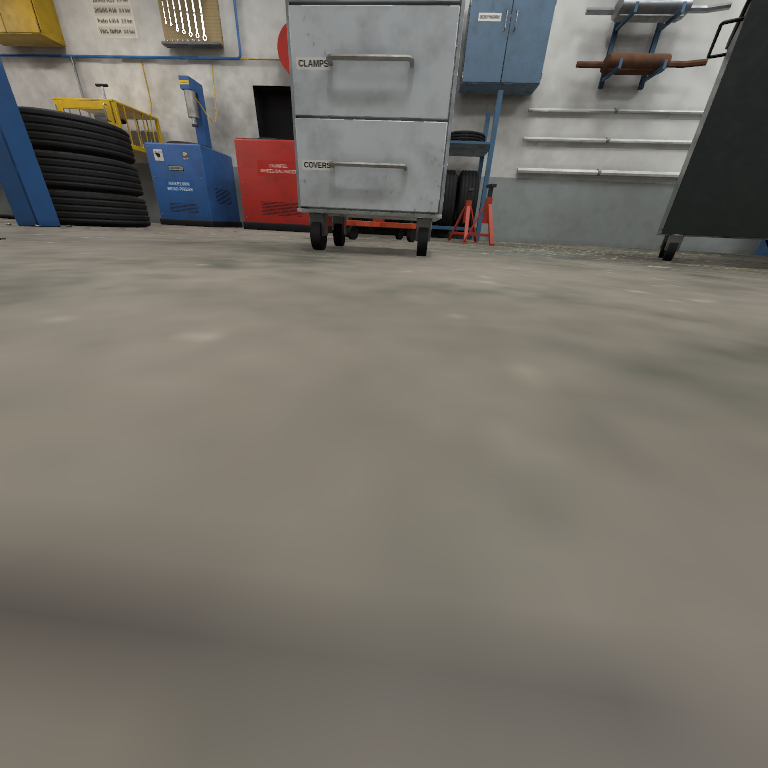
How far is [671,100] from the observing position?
300.4 centimetres

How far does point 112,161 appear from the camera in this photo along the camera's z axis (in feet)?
6.357

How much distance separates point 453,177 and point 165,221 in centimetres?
293.5

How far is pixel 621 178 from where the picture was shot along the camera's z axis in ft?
10.822

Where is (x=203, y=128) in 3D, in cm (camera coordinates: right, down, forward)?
(-189.2, -267.8, 332.9)

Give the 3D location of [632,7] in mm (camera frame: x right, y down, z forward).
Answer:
(2041, -3092, 2608)

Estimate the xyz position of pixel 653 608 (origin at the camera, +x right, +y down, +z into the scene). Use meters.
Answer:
(0.064, 0.053, 0.075)

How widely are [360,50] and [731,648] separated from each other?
3.796ft

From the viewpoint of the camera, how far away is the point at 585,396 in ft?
0.570

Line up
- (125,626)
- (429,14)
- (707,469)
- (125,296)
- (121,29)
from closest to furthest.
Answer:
(125,626)
(707,469)
(125,296)
(429,14)
(121,29)

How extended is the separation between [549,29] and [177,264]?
3.936m

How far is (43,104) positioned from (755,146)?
19.968 feet

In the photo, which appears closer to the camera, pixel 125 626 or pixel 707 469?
pixel 125 626

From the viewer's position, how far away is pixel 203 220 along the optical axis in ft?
10.631

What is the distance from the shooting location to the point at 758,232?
4.116 feet

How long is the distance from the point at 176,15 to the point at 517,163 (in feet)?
11.955

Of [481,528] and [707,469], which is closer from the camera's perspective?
[481,528]

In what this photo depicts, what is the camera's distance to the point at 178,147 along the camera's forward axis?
2984mm

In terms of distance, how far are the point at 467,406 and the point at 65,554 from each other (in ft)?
0.485

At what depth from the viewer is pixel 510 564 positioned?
0.083m

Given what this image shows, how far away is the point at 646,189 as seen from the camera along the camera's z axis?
10.878 feet

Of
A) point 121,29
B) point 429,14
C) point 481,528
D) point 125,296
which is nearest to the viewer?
point 481,528

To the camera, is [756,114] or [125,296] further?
[756,114]
